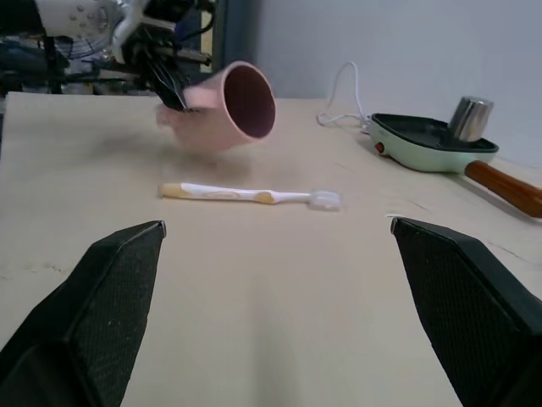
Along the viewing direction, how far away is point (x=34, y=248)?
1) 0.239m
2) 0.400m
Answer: 1
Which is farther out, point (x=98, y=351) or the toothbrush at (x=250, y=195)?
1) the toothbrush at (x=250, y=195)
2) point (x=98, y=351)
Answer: 1
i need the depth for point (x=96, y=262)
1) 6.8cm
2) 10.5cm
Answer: 1
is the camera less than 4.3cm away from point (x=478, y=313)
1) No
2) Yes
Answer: 1
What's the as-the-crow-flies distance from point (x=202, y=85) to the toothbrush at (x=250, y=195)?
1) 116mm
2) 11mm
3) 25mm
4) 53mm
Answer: 1
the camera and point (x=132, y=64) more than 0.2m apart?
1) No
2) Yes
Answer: 2
